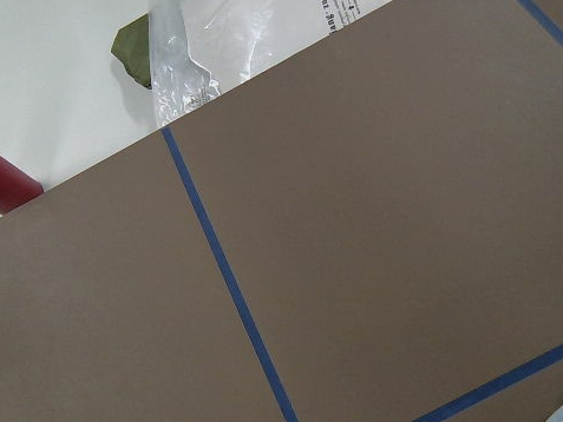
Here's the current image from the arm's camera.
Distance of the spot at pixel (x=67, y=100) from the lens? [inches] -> 32 inches.
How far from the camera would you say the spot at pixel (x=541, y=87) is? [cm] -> 54 centimeters.
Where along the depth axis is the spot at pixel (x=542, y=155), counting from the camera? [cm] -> 51 centimeters.
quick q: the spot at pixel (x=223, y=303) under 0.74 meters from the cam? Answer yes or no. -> Yes.
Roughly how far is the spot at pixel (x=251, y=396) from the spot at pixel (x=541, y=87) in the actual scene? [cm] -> 40 centimeters.
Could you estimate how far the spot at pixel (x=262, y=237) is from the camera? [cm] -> 54 centimeters.
